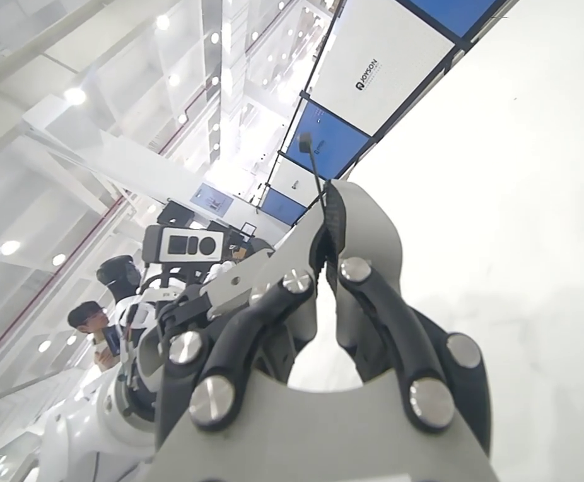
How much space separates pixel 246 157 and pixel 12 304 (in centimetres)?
584.2

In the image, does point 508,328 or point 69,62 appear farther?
point 69,62

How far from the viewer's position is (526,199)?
0.176 m

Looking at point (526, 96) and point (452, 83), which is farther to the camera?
point (452, 83)

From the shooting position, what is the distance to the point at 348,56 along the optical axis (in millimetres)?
2380

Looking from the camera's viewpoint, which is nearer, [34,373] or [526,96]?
[526,96]

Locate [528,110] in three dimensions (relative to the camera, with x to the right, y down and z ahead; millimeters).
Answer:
(208, -114, 208)

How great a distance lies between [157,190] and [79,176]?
2259 millimetres

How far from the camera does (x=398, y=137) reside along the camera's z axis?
1.743 feet

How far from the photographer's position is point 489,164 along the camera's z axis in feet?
0.753

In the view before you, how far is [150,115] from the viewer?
711.9 centimetres

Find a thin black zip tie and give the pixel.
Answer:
(313, 166)

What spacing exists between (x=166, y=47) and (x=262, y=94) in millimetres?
2502

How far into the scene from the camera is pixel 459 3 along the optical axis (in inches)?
65.94

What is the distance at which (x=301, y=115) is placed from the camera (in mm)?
3334

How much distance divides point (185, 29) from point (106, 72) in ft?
6.841

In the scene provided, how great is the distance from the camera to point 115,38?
5240mm

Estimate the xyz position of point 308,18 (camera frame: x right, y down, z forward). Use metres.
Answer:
(0.525, -6.406, 7.377)
